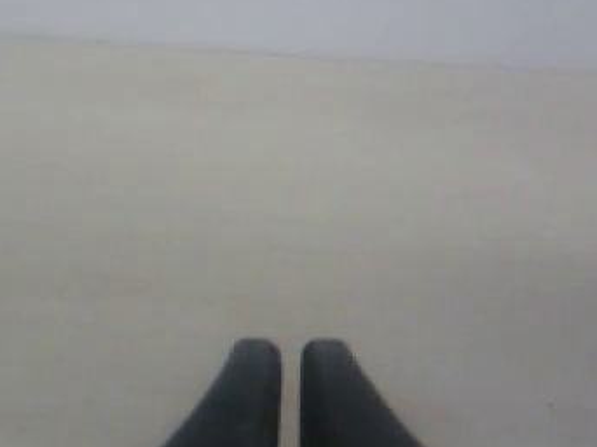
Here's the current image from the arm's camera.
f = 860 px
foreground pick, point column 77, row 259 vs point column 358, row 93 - point column 77, row 259
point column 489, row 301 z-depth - 18 in
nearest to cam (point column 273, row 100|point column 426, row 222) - point column 426, row 222
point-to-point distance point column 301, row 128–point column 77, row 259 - 8 in
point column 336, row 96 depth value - 25 in
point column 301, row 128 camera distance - 23 in
